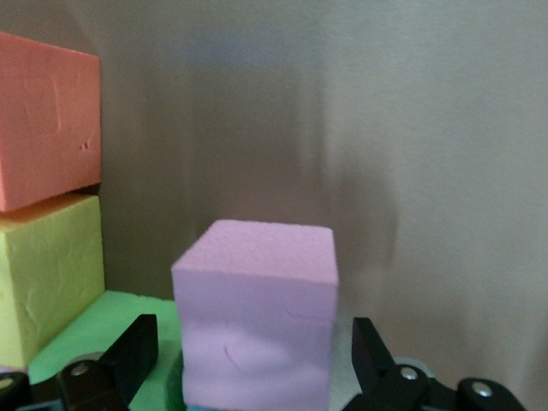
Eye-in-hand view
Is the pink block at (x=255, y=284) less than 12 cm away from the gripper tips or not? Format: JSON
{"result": true}
